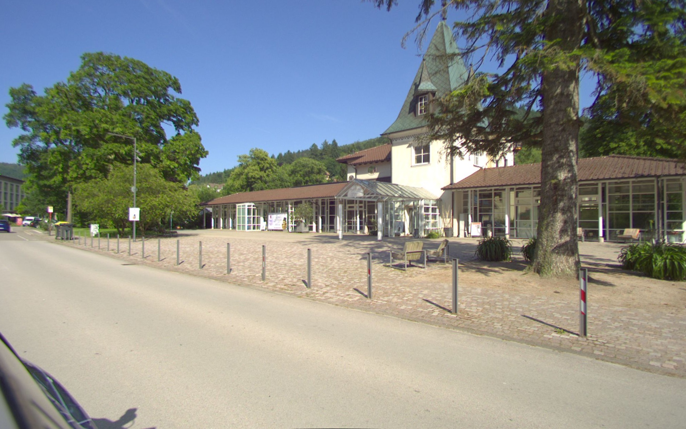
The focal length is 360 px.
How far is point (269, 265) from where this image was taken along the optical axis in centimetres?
1201

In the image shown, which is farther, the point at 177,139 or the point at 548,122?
the point at 177,139

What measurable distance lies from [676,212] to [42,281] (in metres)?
26.2

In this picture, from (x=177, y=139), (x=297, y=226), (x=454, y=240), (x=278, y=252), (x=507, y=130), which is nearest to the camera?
(x=507, y=130)

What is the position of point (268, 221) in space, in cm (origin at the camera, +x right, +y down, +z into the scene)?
(-770, 91, 3965)

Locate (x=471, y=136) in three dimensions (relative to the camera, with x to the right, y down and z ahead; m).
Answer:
(4.11, -2.30, 11.00)

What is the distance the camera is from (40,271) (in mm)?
10832

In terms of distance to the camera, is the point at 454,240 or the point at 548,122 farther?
the point at 454,240

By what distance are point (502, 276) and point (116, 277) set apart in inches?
402

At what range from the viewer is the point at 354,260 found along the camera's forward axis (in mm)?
12621

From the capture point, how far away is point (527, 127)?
34.7 feet

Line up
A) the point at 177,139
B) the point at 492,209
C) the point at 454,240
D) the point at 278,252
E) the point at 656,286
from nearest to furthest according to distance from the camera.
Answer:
the point at 656,286 → the point at 278,252 → the point at 454,240 → the point at 492,209 → the point at 177,139

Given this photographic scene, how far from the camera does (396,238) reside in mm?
24198

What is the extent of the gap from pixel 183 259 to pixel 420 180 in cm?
1805

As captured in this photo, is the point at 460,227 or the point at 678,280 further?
the point at 460,227

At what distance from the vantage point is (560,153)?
337 inches

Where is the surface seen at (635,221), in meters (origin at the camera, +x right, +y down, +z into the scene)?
(15.92, 0.41, 19.04)

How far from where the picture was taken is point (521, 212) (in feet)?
75.4

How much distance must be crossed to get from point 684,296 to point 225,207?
4739 cm

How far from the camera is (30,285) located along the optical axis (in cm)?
830

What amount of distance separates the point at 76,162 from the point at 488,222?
146 feet

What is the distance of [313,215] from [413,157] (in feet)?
40.2

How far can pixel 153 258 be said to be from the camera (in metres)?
15.1
